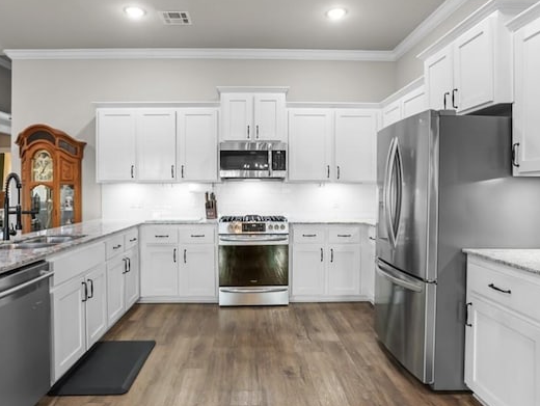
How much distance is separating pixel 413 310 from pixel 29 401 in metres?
2.39

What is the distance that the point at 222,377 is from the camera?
2605 mm

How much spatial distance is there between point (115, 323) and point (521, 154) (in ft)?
11.8

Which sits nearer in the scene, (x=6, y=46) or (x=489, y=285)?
(x=489, y=285)

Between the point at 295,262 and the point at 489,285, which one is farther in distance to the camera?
the point at 295,262

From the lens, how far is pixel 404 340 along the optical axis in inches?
105

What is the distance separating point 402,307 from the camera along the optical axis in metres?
2.72

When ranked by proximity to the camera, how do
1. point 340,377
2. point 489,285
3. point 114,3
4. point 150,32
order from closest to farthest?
point 489,285, point 340,377, point 114,3, point 150,32

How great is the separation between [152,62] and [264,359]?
12.7 feet

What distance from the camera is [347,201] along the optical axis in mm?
4921

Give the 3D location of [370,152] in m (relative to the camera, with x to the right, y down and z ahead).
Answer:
(1.22, -0.63, 4.55)

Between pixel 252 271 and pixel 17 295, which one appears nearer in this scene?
pixel 17 295

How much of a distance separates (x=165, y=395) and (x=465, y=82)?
2933mm

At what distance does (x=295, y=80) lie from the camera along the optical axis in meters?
4.83

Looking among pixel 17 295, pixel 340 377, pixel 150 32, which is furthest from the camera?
pixel 150 32

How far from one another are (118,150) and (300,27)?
2.56 m

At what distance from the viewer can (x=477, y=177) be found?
239cm

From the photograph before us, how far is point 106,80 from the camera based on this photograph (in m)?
4.68

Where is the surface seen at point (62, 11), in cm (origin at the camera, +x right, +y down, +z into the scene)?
(-210, -194, 358)

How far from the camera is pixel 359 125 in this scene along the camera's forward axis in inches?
178

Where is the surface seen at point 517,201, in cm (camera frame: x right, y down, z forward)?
(158, -1, 241)

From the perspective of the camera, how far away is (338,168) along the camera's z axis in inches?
178

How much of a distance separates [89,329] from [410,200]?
2.56m
